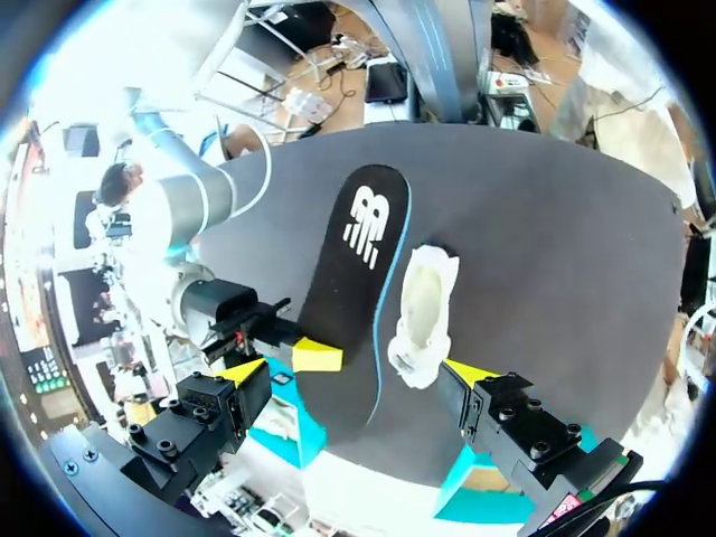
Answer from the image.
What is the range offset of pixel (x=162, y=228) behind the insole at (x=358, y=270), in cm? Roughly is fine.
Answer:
5 centimetres
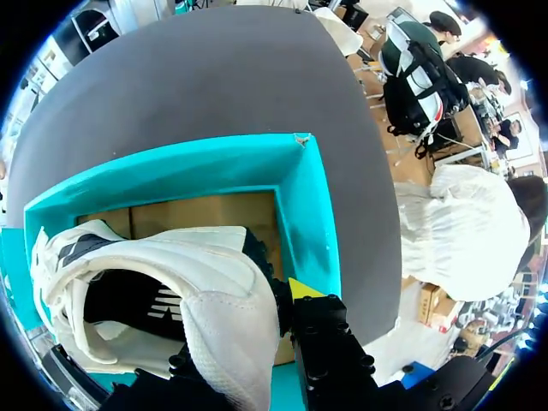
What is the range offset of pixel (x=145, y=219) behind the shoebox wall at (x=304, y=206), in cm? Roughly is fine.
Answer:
7 centimetres
